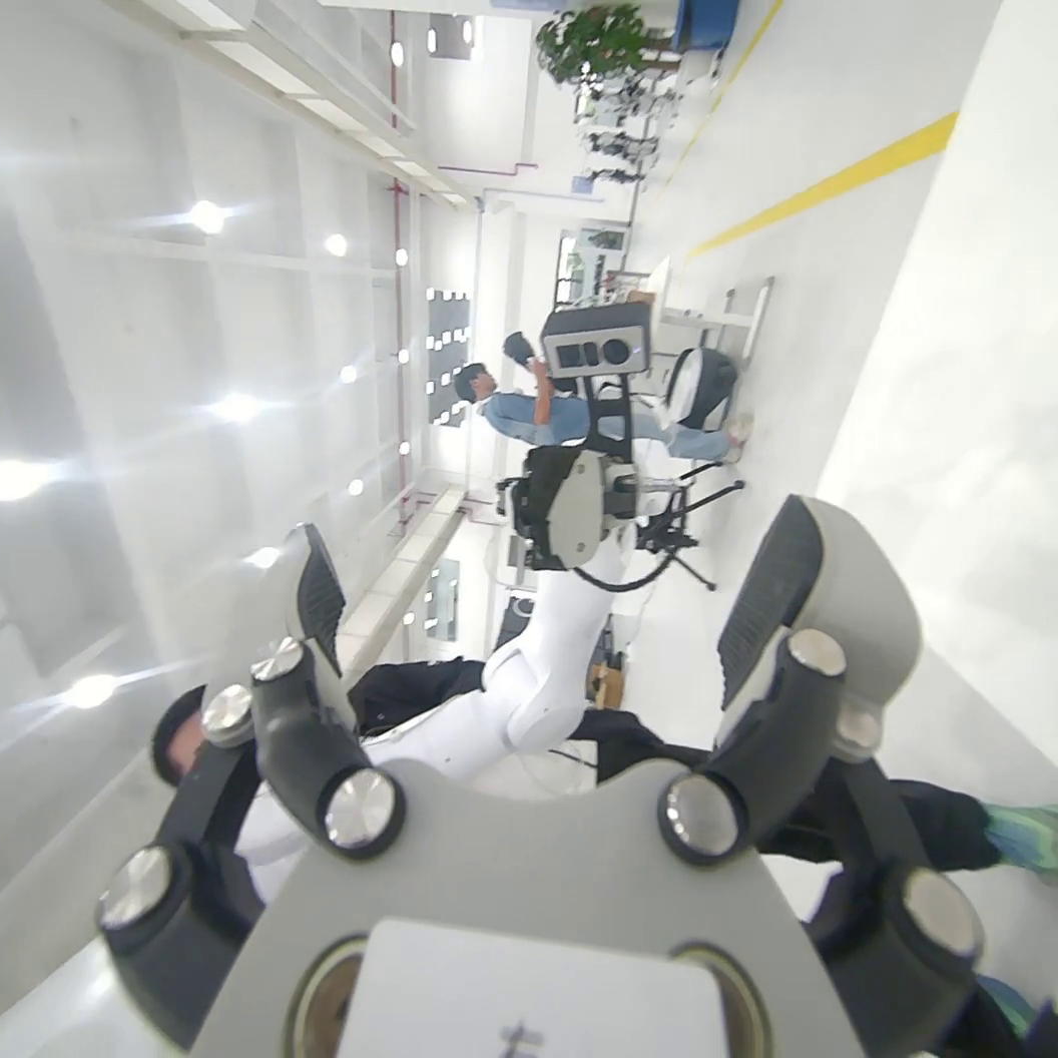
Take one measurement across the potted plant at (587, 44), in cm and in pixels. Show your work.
Physical span ≈ 115.5 cm
Edge pixels: (538, 51), (660, 34)
Span in the image = √((660 − 538)² + (51 − 34)²) = 123 px
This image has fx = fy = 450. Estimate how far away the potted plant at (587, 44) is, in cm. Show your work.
Depth = focal length × physical span ÷ span in the image = 450 × 115.5 ÷ 123 = 422.6 cm
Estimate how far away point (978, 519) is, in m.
0.338
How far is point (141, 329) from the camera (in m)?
3.436
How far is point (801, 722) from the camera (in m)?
0.062
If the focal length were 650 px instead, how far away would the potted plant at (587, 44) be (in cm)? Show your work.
Depth = focal length × physical span ÷ span in the image = 650 × 115.5 ÷ 123 = 610.4 cm
